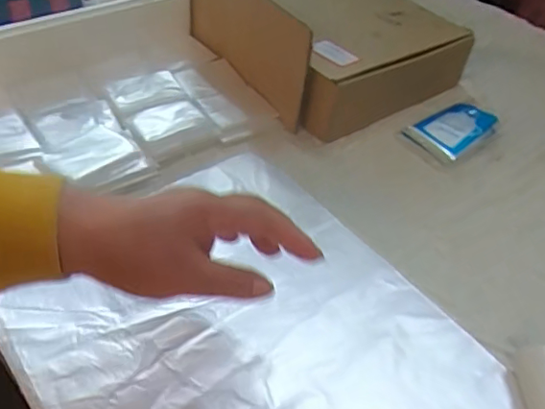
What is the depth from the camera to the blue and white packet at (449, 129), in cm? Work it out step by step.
Opposite edges: (401, 132), (497, 118)
Actual span parallel to the image plane ≈ 11.7 cm
Apparent span = √((497 − 401)² + (132 − 118)²) = 97 px
Focal length ≈ 540 px
Distance = focal length × actual span / apparent span = 540 × 11.7 / 97 = 65.1 cm
